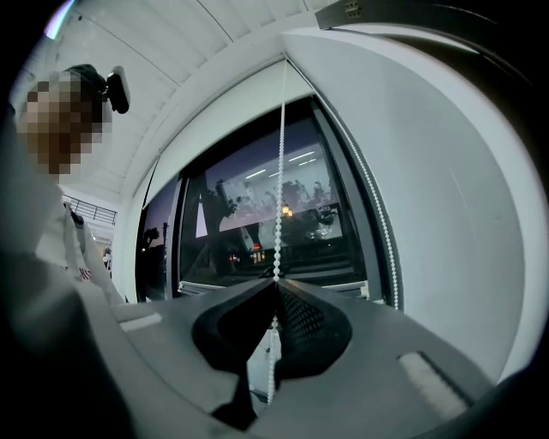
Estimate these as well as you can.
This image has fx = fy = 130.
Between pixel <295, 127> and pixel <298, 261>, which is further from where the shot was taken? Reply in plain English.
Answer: Pixel <295, 127> is the farther one.
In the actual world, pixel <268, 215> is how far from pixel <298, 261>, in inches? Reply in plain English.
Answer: That's roughly 7.0 inches.
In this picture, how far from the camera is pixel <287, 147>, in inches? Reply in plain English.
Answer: Looks like 18.2 inches.
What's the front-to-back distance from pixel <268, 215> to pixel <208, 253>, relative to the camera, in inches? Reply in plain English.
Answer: 2.9 inches behind.
